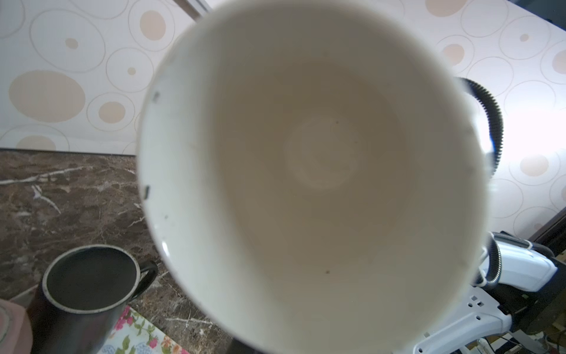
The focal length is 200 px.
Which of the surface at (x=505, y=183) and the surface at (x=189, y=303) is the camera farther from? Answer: surface at (x=505, y=183)
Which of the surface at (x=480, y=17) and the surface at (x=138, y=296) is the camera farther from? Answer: surface at (x=480, y=17)
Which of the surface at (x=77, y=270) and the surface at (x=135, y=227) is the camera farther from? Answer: surface at (x=135, y=227)
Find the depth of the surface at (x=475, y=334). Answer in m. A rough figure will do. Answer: 0.32
